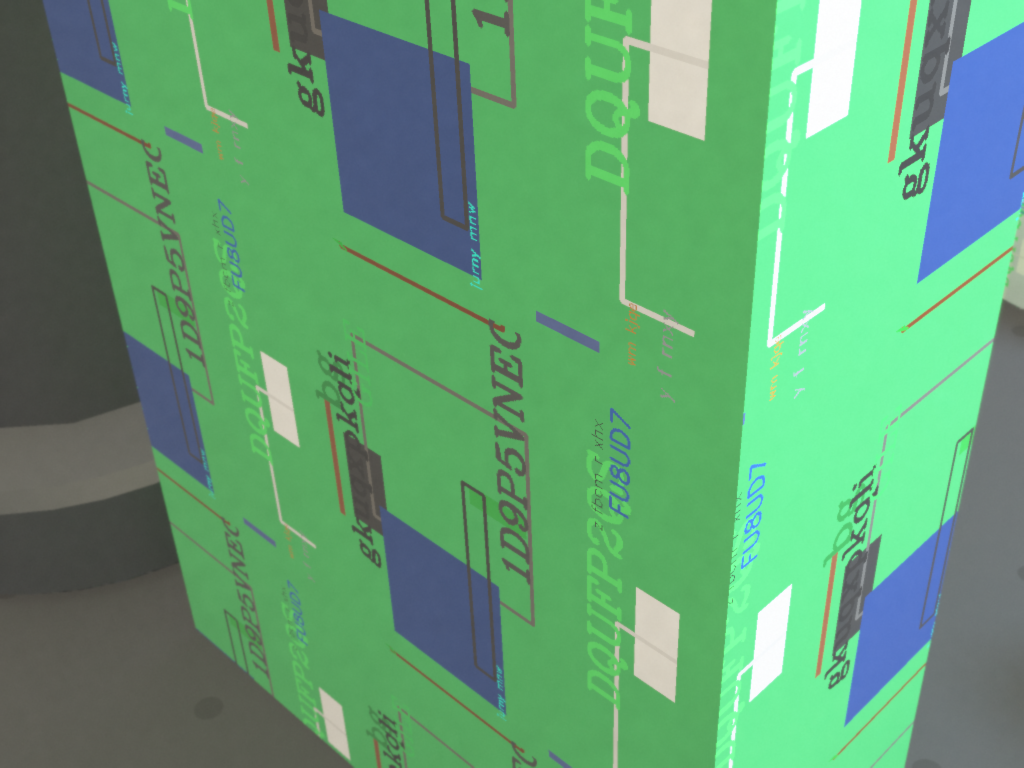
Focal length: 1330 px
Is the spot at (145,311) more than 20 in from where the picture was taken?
No.
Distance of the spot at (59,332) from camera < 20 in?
Yes.
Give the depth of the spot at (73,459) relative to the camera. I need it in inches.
13.2 in.
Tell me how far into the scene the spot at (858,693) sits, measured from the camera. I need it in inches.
8.9 in.
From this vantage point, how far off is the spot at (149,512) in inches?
13.3 in.
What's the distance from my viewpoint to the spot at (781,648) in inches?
7.6 in.
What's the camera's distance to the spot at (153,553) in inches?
13.6 in.
